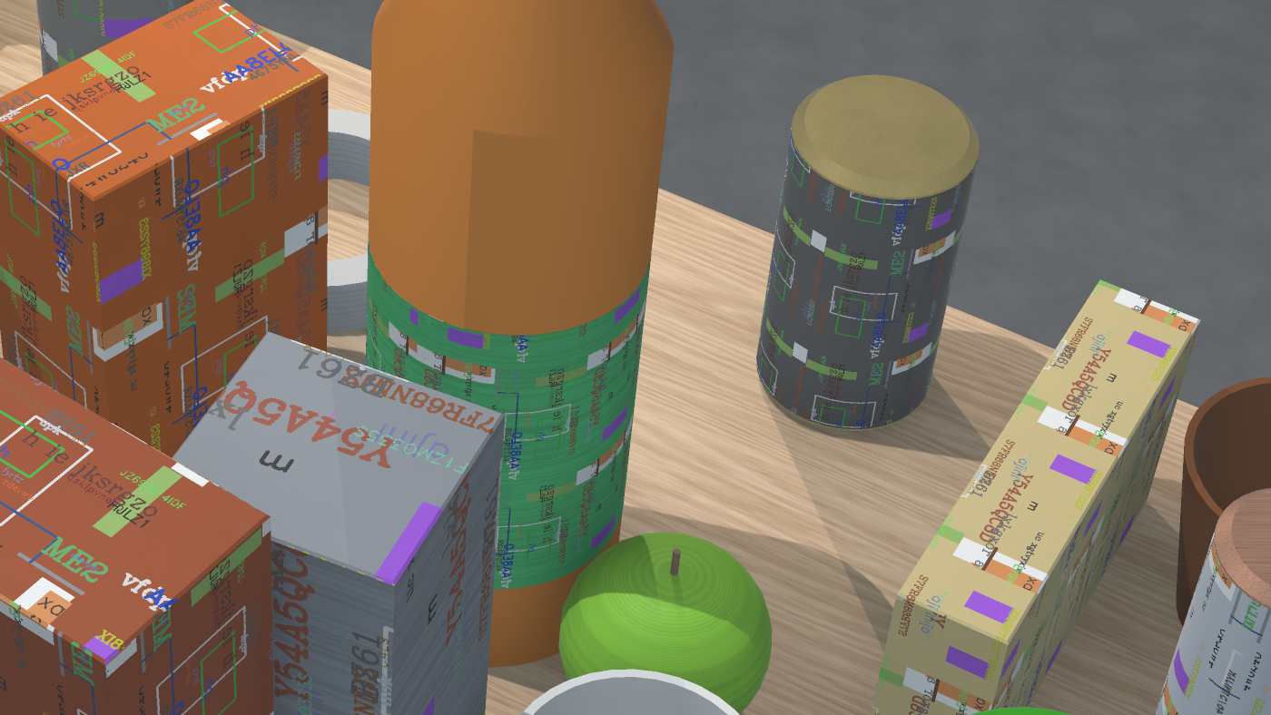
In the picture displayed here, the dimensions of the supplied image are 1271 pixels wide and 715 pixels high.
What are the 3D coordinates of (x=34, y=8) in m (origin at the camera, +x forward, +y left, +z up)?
(1.189, 0.253, 0.147)

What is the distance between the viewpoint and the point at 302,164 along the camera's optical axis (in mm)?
939

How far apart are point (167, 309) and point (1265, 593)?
0.36 m

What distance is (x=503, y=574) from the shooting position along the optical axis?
0.92 m

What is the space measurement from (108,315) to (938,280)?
294 millimetres

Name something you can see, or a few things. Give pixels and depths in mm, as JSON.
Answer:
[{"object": "can", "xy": [864, 250], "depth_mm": 979}]

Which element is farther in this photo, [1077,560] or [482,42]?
[1077,560]

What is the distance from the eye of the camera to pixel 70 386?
37.22 inches

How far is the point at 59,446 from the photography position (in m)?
0.71

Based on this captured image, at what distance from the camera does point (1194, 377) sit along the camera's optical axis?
7.550 ft

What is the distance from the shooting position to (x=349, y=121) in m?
1.11

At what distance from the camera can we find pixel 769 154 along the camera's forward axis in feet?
8.08

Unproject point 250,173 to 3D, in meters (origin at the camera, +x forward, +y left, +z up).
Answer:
(0.921, 0.126, 0.060)

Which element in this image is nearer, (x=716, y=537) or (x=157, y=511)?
(x=157, y=511)

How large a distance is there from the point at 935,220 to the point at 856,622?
14.2cm

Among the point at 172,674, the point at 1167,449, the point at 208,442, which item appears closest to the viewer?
the point at 172,674

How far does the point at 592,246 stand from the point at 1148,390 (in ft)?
0.72

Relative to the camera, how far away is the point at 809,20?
2609 mm
